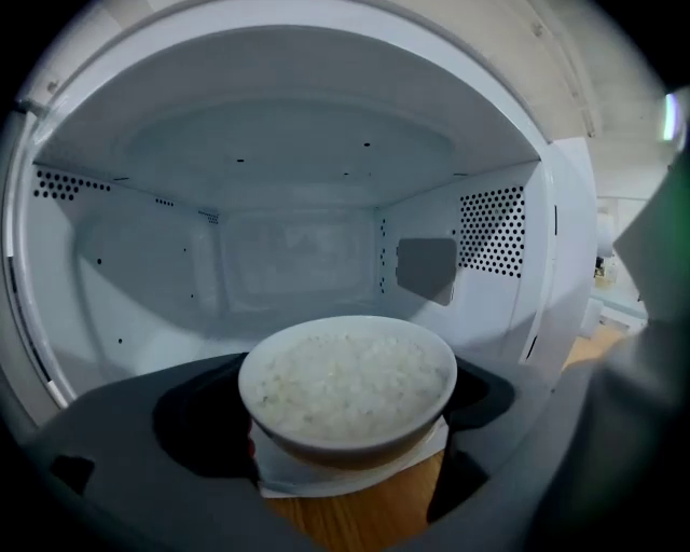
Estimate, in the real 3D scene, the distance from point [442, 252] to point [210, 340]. Roughly 12.0 inches.
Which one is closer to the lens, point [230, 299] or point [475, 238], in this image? Point [475, 238], I think.
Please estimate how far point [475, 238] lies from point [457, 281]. 1.7 inches
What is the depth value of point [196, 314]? Looks like 7.0 inches.
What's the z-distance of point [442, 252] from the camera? About 6.0 inches from the camera.
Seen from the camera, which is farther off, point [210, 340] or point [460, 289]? I'd go with point [210, 340].
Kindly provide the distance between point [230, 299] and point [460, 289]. Just about 13.0 inches.
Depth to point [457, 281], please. Maybe 5.4 inches.
